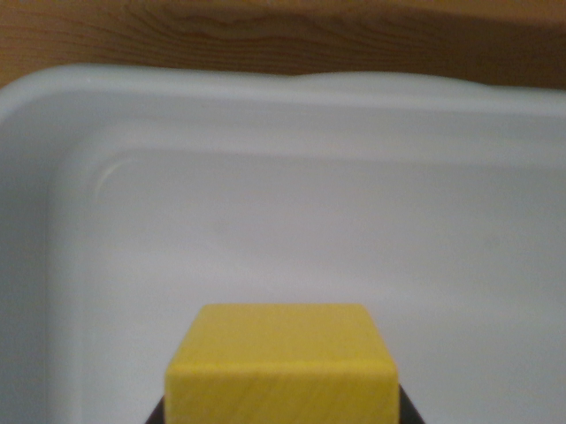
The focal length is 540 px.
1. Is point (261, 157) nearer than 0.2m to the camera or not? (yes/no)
No
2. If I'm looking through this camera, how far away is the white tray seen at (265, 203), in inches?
~19.1in
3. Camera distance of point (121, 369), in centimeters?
~50.4cm
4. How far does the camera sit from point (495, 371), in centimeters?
~50.6cm
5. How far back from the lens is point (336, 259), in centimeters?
~49.2cm
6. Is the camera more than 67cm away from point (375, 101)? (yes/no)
No
